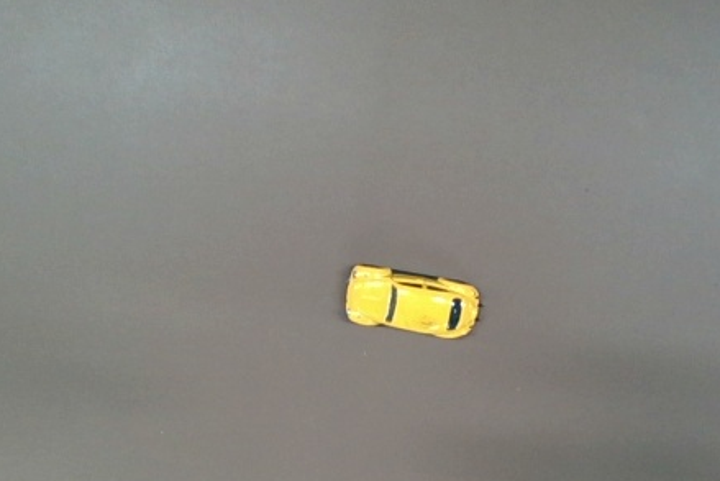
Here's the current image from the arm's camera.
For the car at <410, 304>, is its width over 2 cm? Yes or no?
yes

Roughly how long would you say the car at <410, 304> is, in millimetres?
108 mm

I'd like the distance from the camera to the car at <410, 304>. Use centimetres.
49.4 cm

